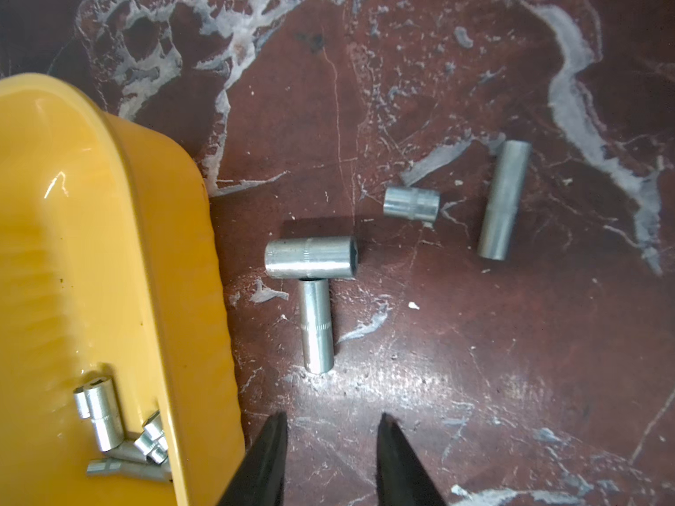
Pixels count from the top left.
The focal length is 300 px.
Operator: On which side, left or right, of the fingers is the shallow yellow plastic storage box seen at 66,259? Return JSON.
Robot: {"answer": "left"}
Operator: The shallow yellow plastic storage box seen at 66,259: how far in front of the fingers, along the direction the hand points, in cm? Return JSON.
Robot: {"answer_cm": 13.3}
